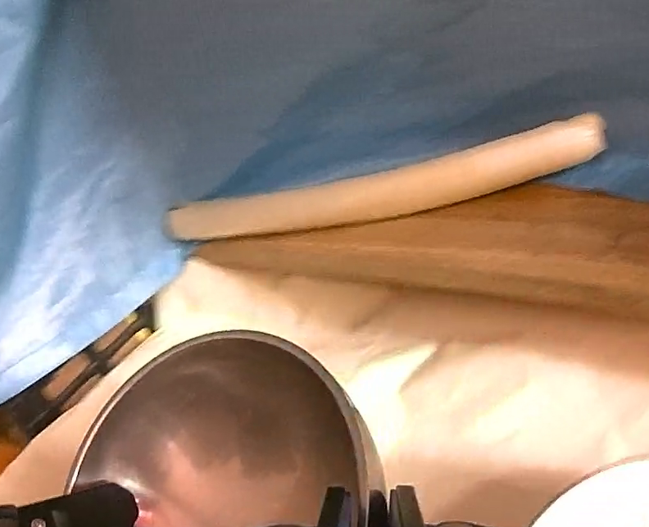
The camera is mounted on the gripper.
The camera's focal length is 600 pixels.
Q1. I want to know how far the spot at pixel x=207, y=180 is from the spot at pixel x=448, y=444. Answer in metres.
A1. ~0.196 m

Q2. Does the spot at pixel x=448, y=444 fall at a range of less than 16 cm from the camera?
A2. no

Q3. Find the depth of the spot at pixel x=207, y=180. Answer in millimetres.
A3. ~336 mm

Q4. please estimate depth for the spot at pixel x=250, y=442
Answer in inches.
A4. ~7.2 in

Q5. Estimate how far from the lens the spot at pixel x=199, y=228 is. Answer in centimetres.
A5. ~33.3 cm

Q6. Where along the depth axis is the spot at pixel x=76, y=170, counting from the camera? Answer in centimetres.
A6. ~31.9 cm

